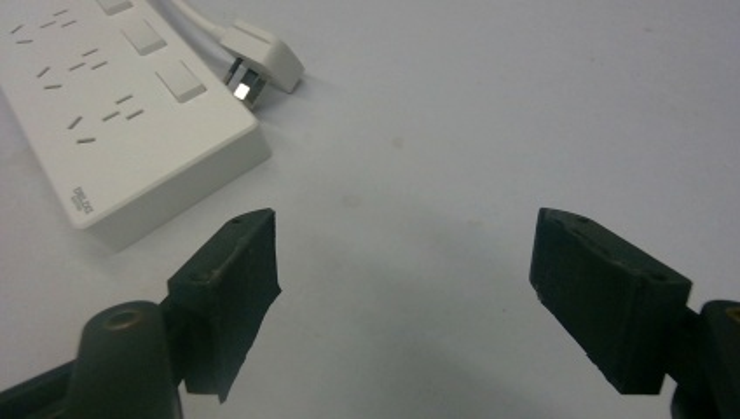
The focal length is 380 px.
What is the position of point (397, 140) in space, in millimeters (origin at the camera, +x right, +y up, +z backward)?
(15, 36, -201)

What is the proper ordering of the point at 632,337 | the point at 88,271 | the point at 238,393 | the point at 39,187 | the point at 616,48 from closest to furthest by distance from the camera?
the point at 632,337, the point at 238,393, the point at 88,271, the point at 39,187, the point at 616,48

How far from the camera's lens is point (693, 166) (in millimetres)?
194

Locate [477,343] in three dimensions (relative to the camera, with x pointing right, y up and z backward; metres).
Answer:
(0.043, -0.054, -0.151)

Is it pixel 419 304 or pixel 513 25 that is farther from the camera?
pixel 513 25

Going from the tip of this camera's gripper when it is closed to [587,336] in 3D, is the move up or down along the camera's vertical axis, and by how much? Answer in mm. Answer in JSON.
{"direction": "down", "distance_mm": 20}

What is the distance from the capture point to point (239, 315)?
0.07 m

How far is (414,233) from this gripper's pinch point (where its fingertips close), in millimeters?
63

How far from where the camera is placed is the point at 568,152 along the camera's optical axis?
7.78 inches

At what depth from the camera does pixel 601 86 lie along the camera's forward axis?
0.22 m

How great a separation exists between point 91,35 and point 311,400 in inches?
8.60

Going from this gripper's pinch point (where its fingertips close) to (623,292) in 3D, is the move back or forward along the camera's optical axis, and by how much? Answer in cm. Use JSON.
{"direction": "back", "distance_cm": 4.4}

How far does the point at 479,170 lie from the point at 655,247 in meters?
0.09

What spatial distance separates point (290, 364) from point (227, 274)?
0.09 metres

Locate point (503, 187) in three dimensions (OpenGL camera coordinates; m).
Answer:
(0.066, 0.010, -0.187)

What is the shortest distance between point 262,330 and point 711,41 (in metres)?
0.32

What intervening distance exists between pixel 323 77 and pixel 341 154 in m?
0.06

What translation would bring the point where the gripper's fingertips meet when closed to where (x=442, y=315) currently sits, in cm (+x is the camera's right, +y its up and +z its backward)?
(2.1, -3.7, -4.4)

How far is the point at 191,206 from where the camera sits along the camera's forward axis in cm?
18.0

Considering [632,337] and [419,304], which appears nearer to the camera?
[632,337]

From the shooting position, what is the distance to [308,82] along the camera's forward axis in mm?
222

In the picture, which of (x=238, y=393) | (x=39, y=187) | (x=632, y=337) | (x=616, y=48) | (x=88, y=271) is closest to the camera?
(x=632, y=337)

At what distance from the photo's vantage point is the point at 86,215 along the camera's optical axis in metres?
0.15

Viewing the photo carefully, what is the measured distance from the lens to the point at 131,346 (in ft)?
0.18

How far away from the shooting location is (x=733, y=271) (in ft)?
0.55

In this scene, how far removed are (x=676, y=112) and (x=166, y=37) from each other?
28.5 centimetres

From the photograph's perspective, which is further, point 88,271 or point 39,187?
point 39,187
